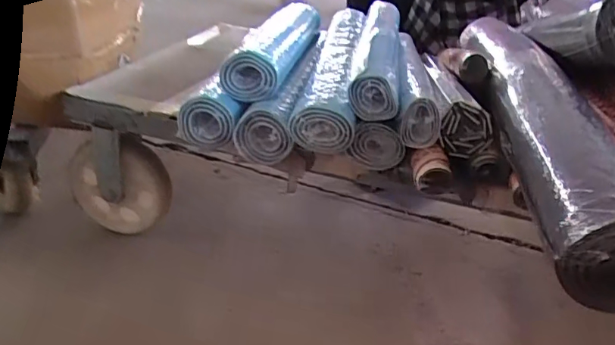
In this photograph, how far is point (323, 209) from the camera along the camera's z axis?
3.791ft

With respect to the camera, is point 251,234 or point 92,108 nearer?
point 92,108

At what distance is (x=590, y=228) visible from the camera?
0.41 m

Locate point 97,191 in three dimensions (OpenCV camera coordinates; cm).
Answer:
(-40.7, 3.7, 95.0)

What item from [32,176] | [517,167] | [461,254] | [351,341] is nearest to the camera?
[517,167]

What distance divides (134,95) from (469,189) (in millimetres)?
562

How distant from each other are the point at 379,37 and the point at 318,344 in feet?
1.60

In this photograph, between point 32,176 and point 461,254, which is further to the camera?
point 461,254

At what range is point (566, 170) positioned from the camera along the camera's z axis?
467mm

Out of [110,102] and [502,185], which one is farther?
[110,102]

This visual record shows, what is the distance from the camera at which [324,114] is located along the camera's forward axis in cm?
63.1

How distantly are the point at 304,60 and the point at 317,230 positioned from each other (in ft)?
1.21

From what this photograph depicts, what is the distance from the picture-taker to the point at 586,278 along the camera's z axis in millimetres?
428

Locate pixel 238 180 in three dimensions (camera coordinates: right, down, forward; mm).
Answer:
(-171, 20, 1210)

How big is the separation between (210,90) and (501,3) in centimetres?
88.7

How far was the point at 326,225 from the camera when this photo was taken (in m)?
1.06

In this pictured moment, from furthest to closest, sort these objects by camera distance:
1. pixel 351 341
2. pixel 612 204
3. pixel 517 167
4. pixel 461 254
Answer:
1. pixel 461 254
2. pixel 351 341
3. pixel 517 167
4. pixel 612 204

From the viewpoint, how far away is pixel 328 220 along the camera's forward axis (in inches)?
42.86

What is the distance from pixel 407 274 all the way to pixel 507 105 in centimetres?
43.6

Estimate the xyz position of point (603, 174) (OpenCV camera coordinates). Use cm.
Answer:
(27.5, 0.2, 45.6)

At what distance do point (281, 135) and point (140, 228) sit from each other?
44.2 centimetres

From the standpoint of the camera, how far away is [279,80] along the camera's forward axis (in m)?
0.71

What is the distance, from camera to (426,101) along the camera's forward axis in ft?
2.11
